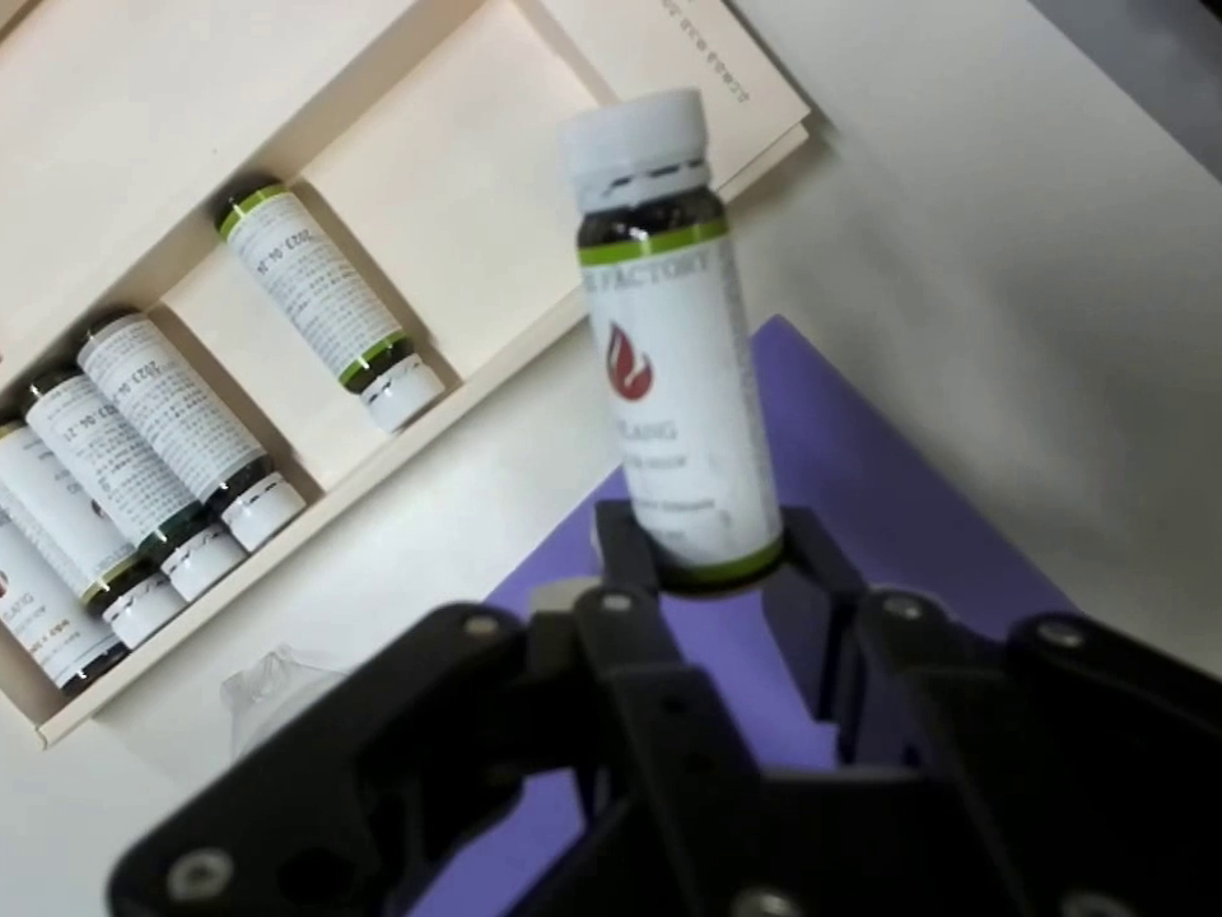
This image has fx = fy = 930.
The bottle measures 2.3 centimetres across.
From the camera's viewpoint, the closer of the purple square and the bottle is the bottle.
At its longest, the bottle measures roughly 7.6 centimetres.
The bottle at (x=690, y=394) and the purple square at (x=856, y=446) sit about 14.9 centimetres from each other.
